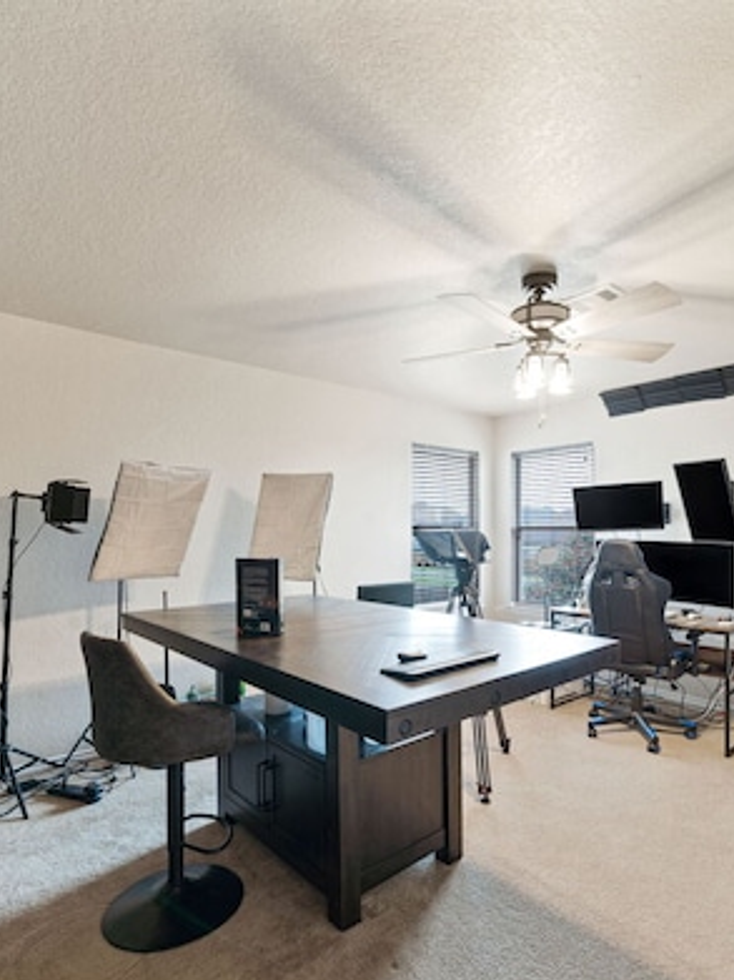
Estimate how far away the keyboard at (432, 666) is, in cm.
156.4
